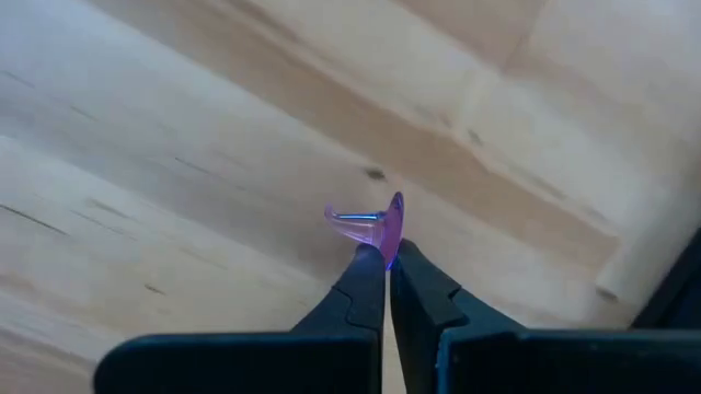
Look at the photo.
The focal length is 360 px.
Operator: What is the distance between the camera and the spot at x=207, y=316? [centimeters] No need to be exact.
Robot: 12 cm
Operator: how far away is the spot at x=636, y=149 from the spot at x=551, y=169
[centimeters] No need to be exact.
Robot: 3 cm
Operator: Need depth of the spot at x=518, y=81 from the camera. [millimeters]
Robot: 117 mm
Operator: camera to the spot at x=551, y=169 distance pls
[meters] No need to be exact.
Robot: 0.12 m
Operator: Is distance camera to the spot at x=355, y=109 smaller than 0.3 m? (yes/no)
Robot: yes
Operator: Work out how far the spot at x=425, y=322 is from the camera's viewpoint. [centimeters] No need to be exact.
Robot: 7 cm
